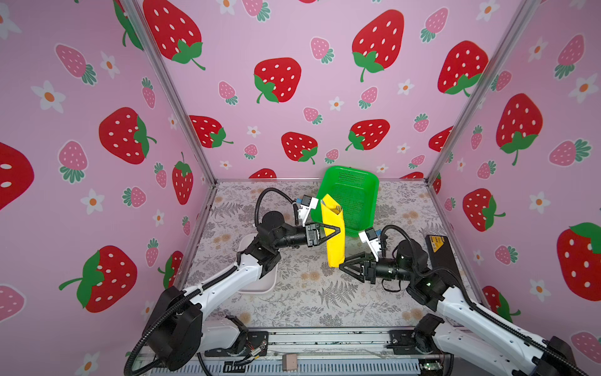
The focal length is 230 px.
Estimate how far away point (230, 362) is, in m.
0.721
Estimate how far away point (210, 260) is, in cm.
94.9
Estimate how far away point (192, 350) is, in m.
0.444
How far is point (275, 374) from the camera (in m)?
0.707
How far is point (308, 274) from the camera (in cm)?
90.6
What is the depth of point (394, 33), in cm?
77.5
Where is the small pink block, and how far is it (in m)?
(289, 361), 0.701 m
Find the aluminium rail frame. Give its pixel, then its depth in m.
(312, 351), 0.740 m
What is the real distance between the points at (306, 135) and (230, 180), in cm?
49.8
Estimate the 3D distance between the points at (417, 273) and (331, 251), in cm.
22.9
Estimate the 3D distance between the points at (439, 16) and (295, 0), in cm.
46.3
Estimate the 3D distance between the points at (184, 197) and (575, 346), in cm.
136.4
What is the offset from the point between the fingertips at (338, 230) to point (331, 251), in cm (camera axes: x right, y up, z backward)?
-2.1, -6.0, 0.8
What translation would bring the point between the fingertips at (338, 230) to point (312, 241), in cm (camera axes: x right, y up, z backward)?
-7.7, -2.3, 5.8
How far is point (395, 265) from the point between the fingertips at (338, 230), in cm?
18.1
